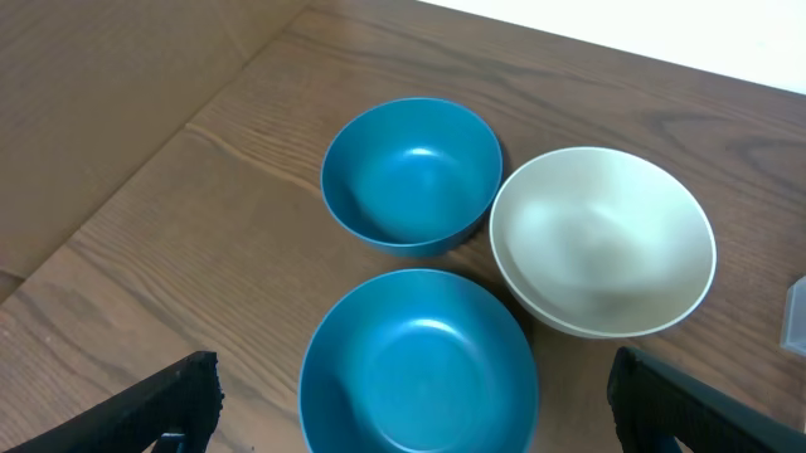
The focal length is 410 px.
### Tell me the gap between the fingertips and the blue bowl at <418, 378>. Answer in centimeters.
26.3cm

### distance left right from fingers to the white cup at <602, 240> in centimeters?
18.5cm right

### In the approach direction, what's the distance between the fingertips and the white cup at <602, 240> in centimeters?
27.0cm

